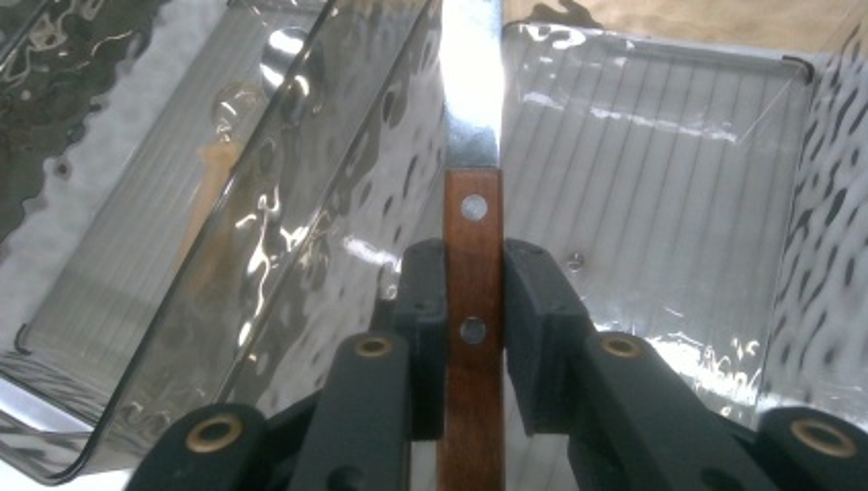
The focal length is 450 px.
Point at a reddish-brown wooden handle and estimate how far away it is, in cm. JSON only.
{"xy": [471, 444], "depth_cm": 8.3}
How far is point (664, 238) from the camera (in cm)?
19.0
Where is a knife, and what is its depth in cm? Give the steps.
Position in the image: (471, 66)
Edges: (447, 245), (500, 245)
Span in pixels = 500 - 447 = 53 px
Real span: about 1.0 cm
Depth = focal length * real span / span in pixels = 450 * 1.0 / 53 = 8.5 cm
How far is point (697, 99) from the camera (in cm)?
21.0
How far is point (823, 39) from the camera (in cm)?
19.8
